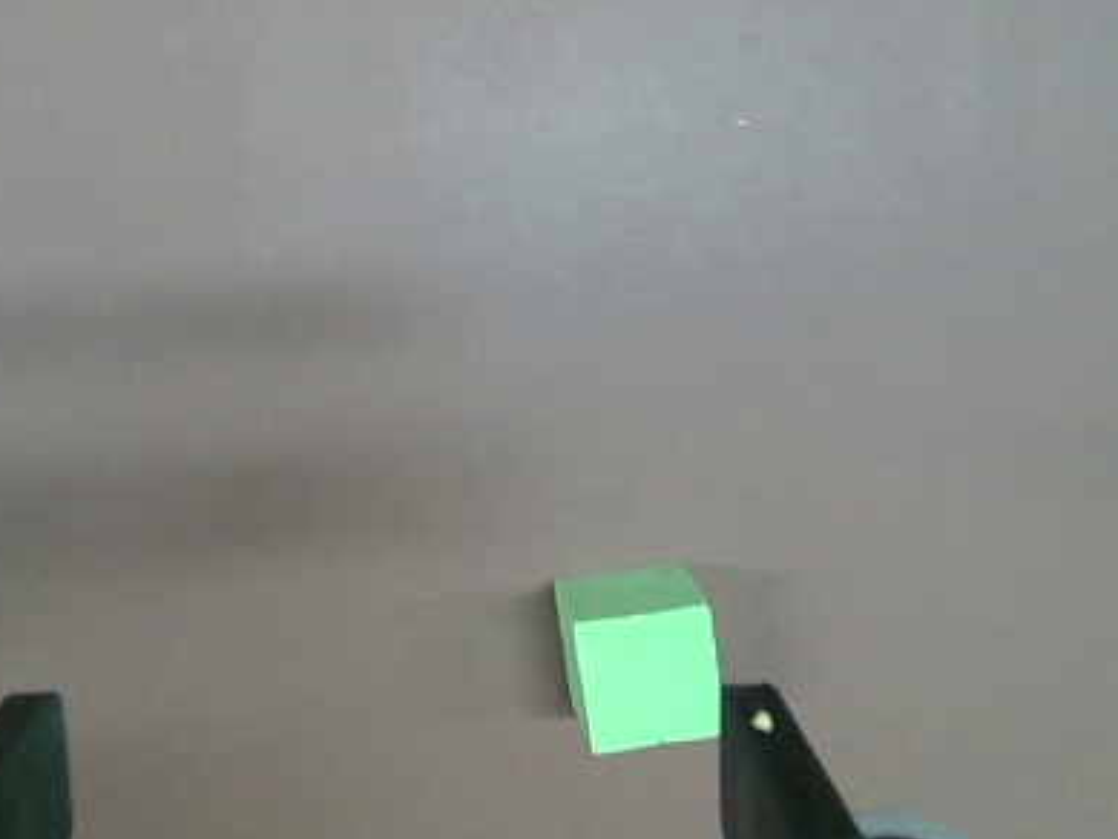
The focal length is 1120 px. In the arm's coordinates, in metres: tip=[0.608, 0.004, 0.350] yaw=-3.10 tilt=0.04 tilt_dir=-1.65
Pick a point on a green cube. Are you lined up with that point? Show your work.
Green cube: pixel (630, 624)
Spot straight below the gripper: (435, 368)
Offset right in the picture ≈ 0.082 m
Offset up in the picture ≈ -0.104 m
Picture right, in the arm's axes = (cos(yaw), sin(yaw)) = (cos(-3.10), sin(-3.10)) = (-0.999, -0.042)
Picture up, in the arm's axes = (-sin(yaw), cos(yaw)) = (0.042, -0.999)
Move = offset right × picture right + offset up × picture up = 0.082 × (-0.999, -0.042) + (-0.104) × (0.042, -0.999) = (-0.086, 0.100) m
Target = tip + move = (0.608, 0.004) + (-0.086, 0.100) = (0.522, 0.104) m
Length of the move = √((-0.086)² + 0.100²) = 0.132 m
Lined up (within 0.02 m)? 0.132 ≥ 0.02, so no
